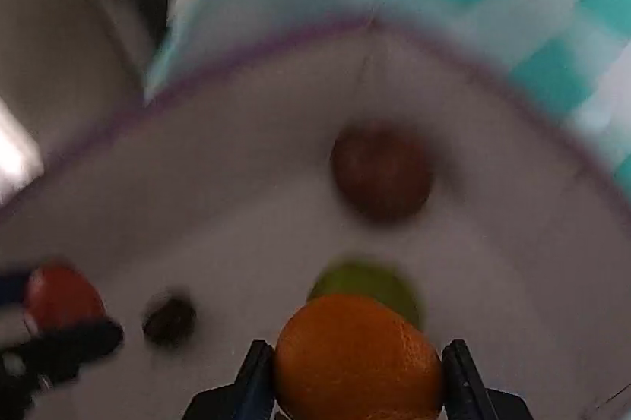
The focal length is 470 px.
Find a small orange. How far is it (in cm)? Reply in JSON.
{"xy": [357, 377], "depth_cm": 10.2}
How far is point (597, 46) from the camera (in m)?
0.313
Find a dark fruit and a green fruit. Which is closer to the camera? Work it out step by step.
Dark fruit: pixel (378, 161), depth ≈ 26.3 cm
Green fruit: pixel (366, 278), depth ≈ 22.4 cm
Comparison: 22.4 < 26.3
Closer: green fruit
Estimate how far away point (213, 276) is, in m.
0.304
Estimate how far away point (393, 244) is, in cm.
29.4
